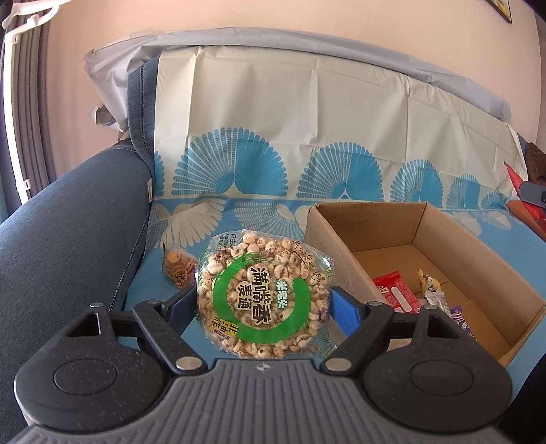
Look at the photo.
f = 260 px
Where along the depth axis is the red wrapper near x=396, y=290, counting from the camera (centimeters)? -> About 33.2 centimeters.
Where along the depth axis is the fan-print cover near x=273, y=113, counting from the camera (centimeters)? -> About 56.7 centimeters.
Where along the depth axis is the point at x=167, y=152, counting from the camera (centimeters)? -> About 52.6 centimeters.
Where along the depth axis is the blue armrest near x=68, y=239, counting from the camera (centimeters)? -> About 23.1 centimeters.
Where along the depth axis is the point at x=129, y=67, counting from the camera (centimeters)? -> About 47.6 centimeters.
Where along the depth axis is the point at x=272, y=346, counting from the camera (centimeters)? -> About 12.6 centimeters.
